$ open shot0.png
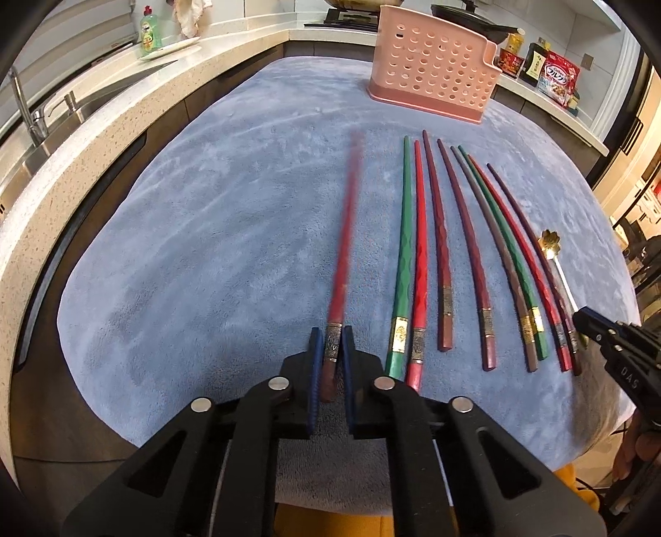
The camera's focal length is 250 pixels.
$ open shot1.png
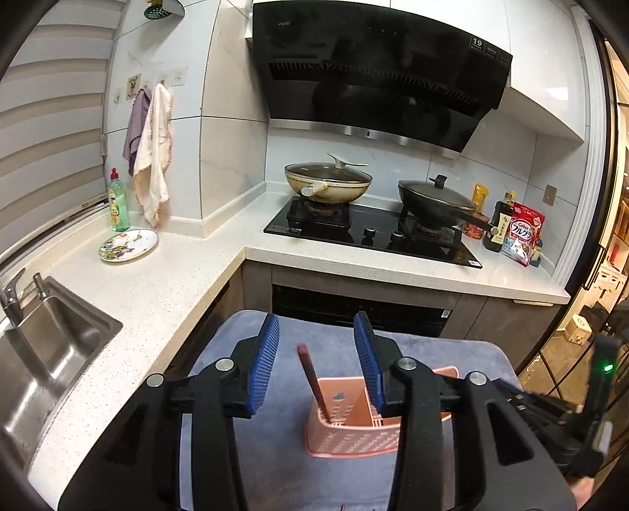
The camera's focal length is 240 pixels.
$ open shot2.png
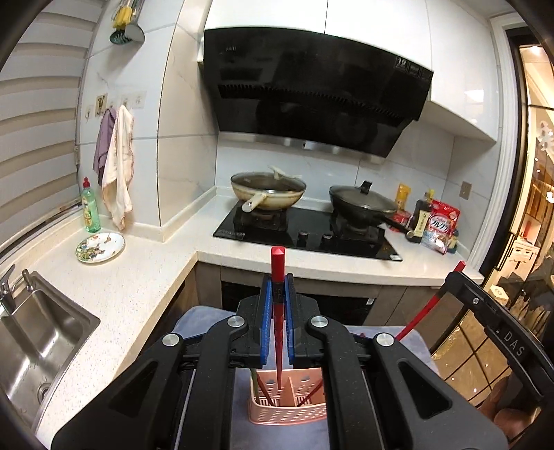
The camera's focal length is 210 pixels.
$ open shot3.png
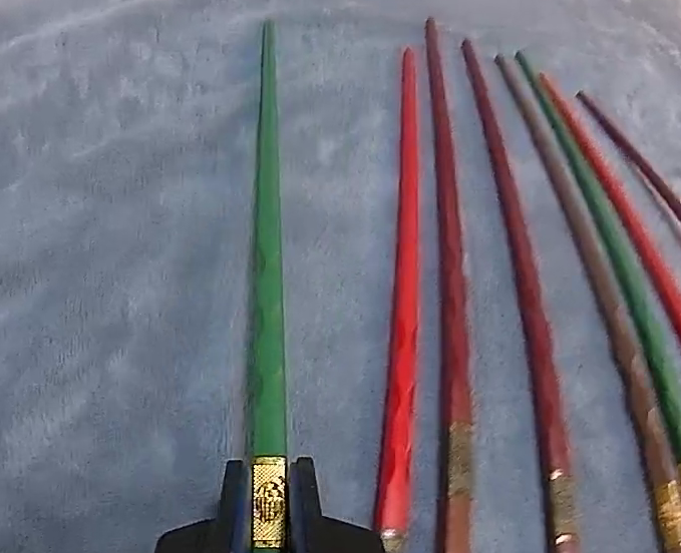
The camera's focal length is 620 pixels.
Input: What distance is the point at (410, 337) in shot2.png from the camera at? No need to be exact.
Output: I'd say 48 centimeters.
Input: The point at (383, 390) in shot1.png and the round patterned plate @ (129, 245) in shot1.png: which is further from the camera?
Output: The round patterned plate @ (129, 245) in shot1.png is deeper.
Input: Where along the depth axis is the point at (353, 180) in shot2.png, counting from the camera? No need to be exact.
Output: Roughly 114 centimeters.
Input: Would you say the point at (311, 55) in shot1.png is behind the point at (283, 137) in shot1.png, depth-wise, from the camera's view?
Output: no
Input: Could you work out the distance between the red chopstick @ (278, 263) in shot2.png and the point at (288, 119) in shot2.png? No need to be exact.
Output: Approximately 96 centimeters.
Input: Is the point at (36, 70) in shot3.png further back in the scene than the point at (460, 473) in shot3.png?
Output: yes
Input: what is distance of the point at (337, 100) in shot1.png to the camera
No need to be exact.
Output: Maybe 84 centimeters.
